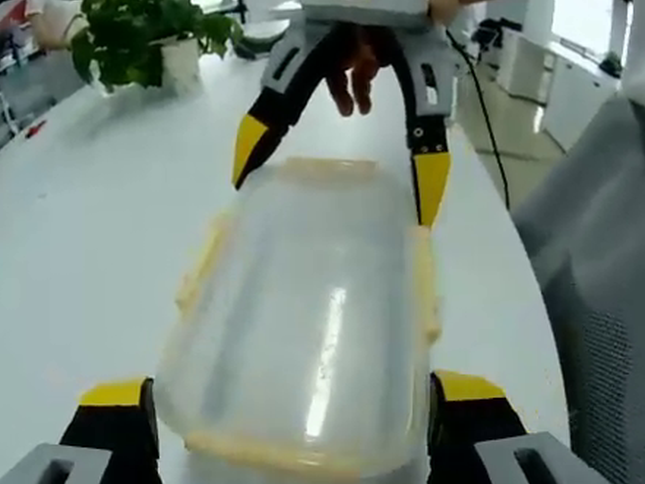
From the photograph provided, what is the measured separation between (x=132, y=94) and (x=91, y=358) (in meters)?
0.688

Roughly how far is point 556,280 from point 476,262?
0.299ft

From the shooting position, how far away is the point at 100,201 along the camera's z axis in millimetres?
300

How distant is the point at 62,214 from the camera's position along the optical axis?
287 mm

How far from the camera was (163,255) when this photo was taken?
0.243 m

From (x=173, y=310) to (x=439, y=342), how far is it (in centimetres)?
19.0

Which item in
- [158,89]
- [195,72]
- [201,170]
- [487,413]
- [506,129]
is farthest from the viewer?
[506,129]

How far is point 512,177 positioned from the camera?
1.694 m

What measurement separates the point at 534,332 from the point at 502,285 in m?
0.048

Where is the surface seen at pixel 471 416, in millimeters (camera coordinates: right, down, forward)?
(46, 52, 75)

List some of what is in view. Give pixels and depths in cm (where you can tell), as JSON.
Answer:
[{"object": "grey mesh chair", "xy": [635, 307]}, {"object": "potted plant", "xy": [145, 29], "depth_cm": 38.7}, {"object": "white table", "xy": [35, 265], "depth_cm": 22.8}, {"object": "clear plastic food container", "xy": [299, 307]}]

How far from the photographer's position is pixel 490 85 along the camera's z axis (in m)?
2.948

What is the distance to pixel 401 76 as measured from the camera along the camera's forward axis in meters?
0.167

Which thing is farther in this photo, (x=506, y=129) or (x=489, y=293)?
(x=506, y=129)

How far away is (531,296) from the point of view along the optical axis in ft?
0.694

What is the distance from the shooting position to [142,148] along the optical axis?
38.4cm

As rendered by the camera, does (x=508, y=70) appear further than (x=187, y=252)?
Yes

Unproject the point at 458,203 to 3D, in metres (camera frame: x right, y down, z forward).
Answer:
(0.136, -0.037, 0.287)
